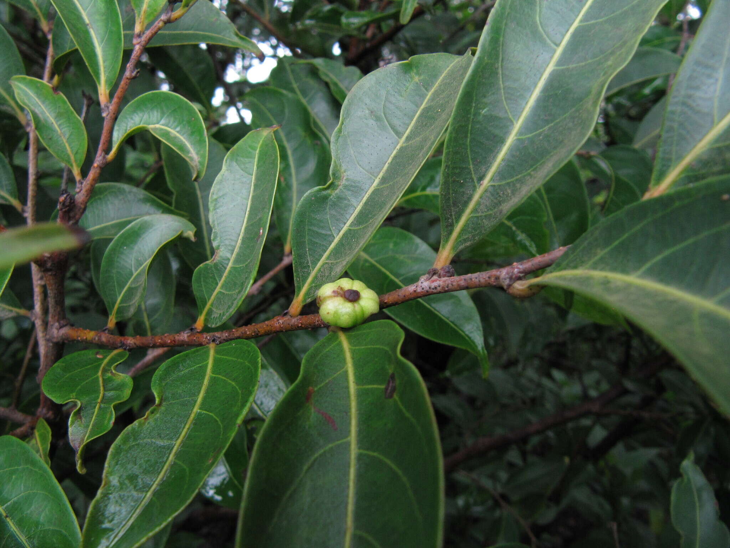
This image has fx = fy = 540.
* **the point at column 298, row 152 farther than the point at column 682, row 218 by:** 0.078 m
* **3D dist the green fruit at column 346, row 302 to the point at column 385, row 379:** 0.017 m
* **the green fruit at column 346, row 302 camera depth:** 0.104 m
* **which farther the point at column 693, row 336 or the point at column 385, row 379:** the point at column 385, row 379
